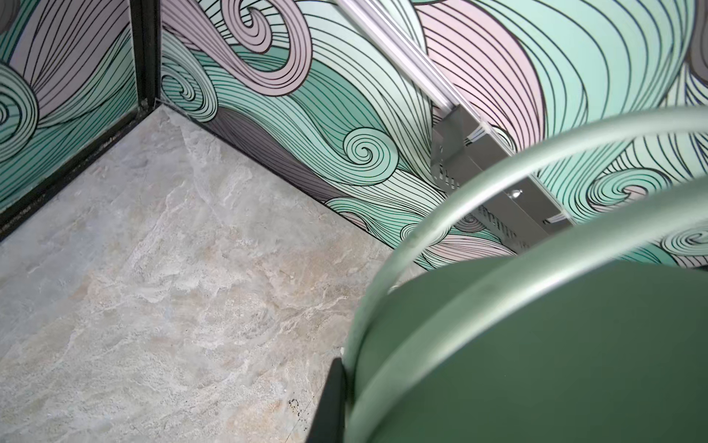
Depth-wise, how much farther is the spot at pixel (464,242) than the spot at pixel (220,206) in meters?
0.207 m.
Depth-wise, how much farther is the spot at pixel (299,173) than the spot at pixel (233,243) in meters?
0.143 m.
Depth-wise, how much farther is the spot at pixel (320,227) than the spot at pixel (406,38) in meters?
0.273 m.
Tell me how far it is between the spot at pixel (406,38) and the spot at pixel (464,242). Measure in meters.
0.532 m.
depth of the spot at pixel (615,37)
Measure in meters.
0.337 m.
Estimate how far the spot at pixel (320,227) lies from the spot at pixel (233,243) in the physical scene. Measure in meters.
0.216 m.
